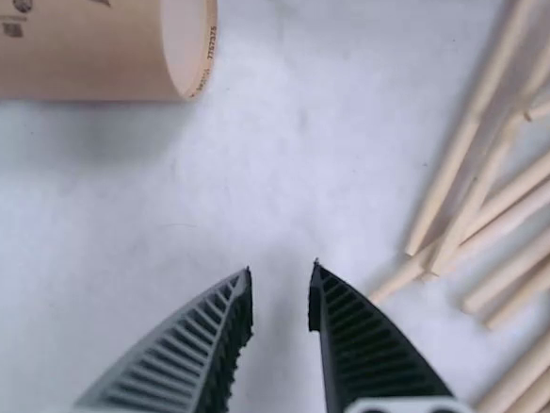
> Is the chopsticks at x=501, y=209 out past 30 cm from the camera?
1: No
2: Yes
1
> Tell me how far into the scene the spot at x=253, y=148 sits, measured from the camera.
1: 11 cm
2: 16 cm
2
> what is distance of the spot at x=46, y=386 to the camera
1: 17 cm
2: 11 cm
1
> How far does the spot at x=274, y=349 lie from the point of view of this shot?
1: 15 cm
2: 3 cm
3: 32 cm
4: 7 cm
1
